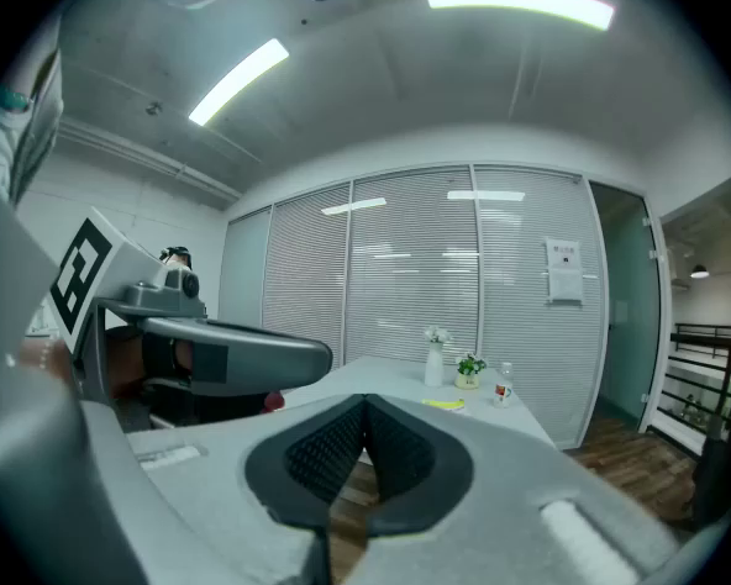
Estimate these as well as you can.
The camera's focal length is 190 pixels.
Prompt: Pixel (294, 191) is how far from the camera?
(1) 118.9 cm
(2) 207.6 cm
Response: (2) 207.6 cm

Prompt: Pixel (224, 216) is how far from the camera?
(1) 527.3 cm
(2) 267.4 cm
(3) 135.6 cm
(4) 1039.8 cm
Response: (2) 267.4 cm

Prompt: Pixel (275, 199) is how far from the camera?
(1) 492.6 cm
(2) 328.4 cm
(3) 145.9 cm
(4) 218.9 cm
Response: (4) 218.9 cm

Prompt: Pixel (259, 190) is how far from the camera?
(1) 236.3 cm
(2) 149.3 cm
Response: (1) 236.3 cm

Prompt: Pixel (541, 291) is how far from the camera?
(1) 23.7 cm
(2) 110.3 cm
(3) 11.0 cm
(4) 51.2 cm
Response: (2) 110.3 cm

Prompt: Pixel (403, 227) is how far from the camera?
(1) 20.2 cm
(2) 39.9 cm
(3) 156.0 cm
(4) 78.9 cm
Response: (3) 156.0 cm

